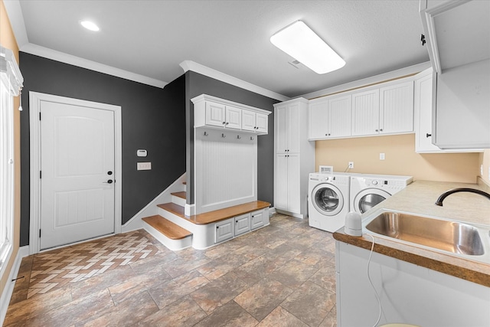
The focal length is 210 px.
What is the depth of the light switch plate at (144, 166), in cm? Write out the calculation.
Endpoints: (136, 166), (151, 166)
Physical span ≈ 26.4 cm
Span in pixels = 151 − 136 = 15 px
Depth = focal length × physical span / span in pixels = 210 × 26.4 / 15 = 369.6 cm
